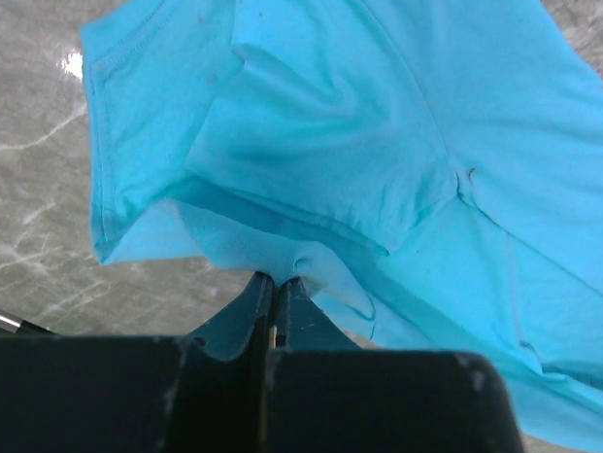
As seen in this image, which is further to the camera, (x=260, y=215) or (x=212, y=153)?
(x=260, y=215)

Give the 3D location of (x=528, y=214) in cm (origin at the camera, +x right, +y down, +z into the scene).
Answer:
(18.4, -1.0, 30.7)

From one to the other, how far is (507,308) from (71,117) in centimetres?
38.1

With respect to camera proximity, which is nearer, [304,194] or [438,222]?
[304,194]

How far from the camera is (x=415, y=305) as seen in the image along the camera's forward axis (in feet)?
1.094

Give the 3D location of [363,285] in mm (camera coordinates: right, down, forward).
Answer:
(51, 48, 313)

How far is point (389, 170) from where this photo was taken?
0.274m

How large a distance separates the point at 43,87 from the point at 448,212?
0.286m

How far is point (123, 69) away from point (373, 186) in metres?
0.177

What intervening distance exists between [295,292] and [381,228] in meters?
0.193

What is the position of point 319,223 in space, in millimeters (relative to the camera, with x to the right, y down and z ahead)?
(13, -2, 279)

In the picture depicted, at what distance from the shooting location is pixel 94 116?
0.742 feet

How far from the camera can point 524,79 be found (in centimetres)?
25.8

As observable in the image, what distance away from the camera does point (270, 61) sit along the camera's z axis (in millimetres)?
226

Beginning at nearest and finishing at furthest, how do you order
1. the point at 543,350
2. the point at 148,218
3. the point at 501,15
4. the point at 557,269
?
the point at 148,218 < the point at 501,15 < the point at 557,269 < the point at 543,350

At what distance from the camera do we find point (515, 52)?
0.249 metres

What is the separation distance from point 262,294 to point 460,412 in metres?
0.083

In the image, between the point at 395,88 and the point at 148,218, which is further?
the point at 395,88

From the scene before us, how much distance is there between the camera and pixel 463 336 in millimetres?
359

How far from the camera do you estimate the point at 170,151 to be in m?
0.243

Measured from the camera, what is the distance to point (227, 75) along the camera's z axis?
0.228m

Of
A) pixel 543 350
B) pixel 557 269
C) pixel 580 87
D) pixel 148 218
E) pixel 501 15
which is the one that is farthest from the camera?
pixel 543 350

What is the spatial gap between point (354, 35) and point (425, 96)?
63 mm
